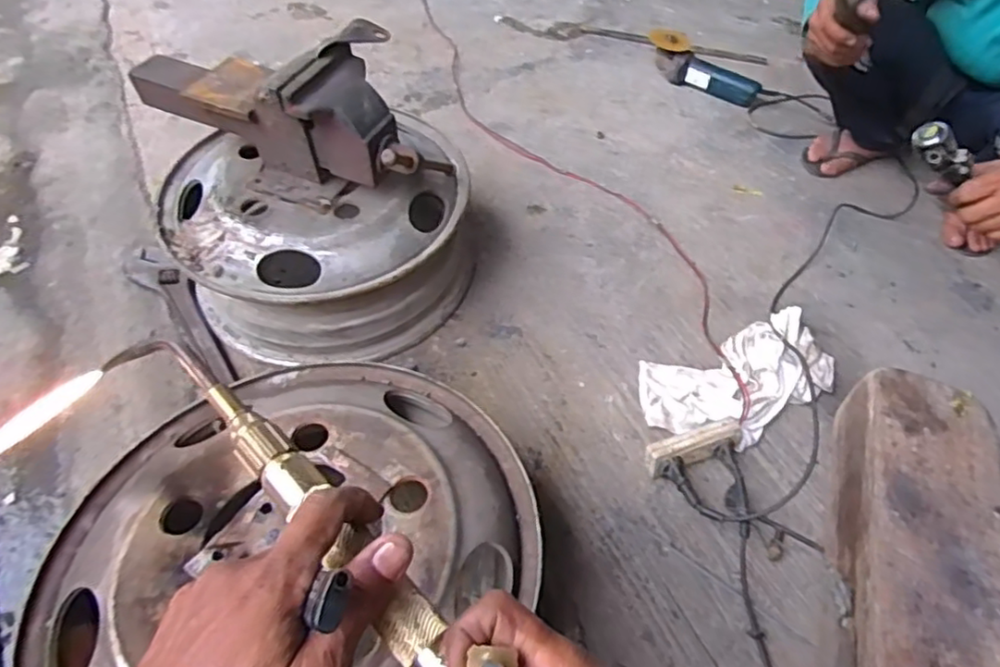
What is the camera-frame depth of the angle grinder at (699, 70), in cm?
149.8
